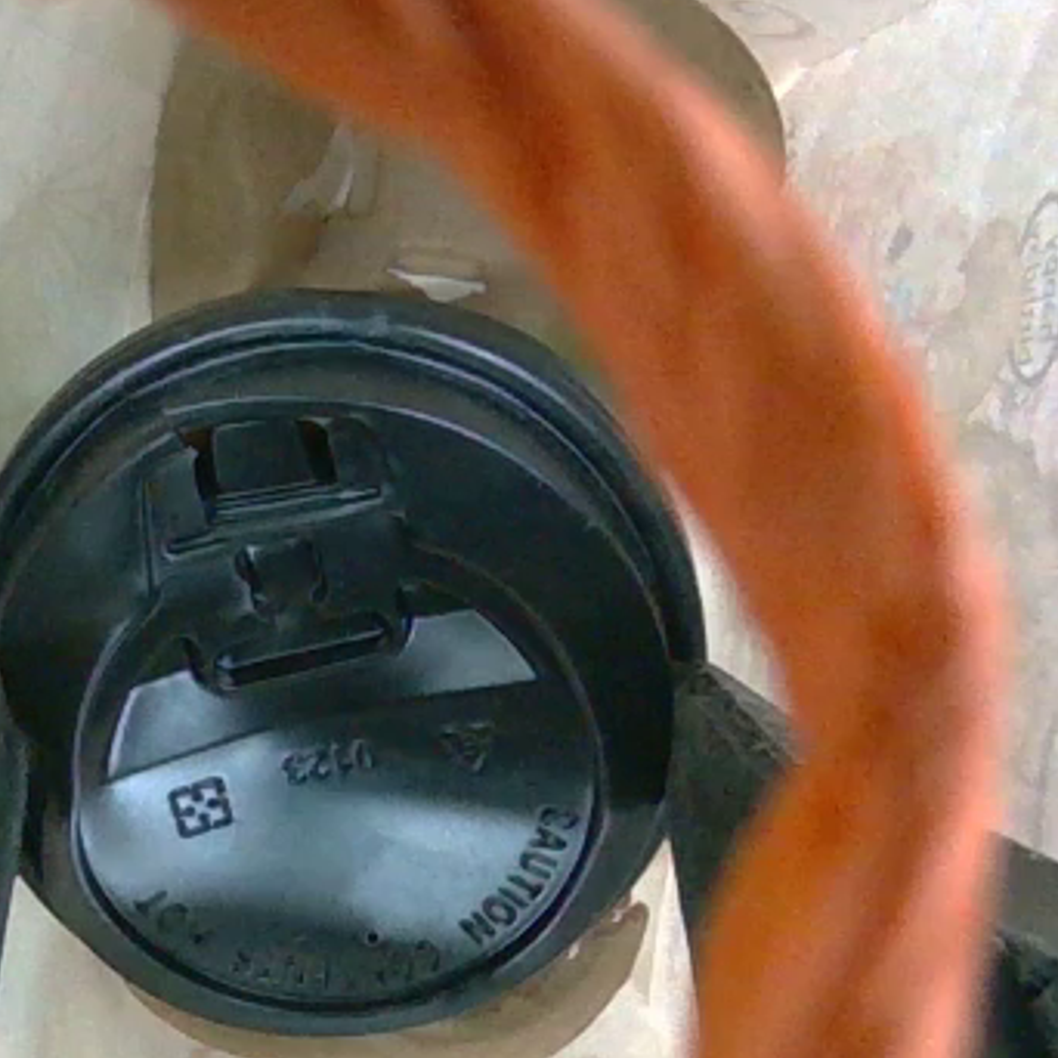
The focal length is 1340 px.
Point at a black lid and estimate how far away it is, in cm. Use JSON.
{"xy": [323, 719], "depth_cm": 14.1}
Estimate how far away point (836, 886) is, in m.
0.094
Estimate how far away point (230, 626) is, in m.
0.138
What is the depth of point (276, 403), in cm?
13.3
